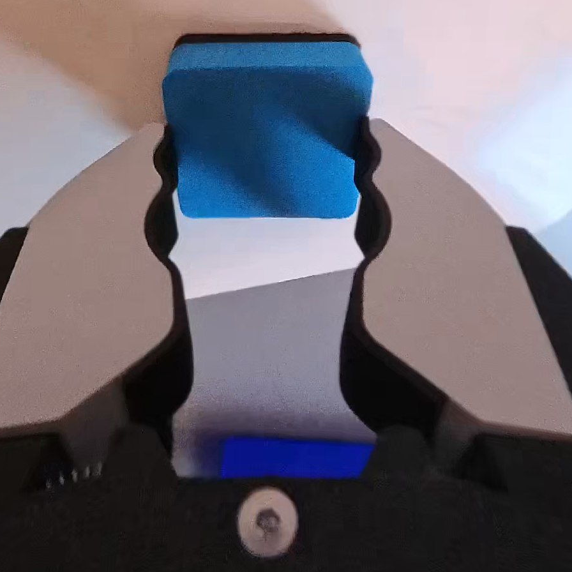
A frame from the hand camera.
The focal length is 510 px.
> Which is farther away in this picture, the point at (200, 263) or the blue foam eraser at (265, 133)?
The point at (200, 263), by depth.
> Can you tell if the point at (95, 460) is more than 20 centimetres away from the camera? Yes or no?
No.
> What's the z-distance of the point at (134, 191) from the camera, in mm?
Around 98 millimetres.
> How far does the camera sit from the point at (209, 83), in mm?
115 millimetres, roughly.
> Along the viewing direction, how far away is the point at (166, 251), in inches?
I'd estimate 4.1 inches.
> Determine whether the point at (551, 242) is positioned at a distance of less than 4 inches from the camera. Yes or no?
No.
